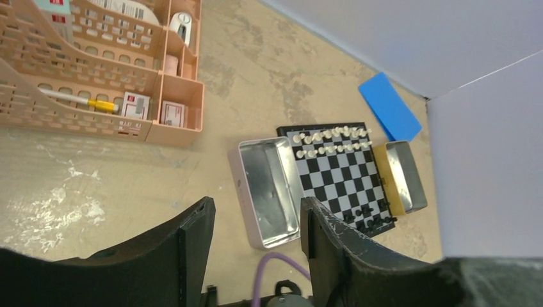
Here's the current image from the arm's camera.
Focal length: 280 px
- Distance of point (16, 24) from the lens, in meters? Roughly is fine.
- around 0.30 m
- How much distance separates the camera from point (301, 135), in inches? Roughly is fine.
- around 24 in
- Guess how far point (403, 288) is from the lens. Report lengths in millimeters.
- around 46 mm
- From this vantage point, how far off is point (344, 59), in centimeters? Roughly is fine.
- around 79 cm
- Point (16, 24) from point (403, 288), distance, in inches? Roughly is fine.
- around 17 in
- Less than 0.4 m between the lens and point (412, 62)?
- no
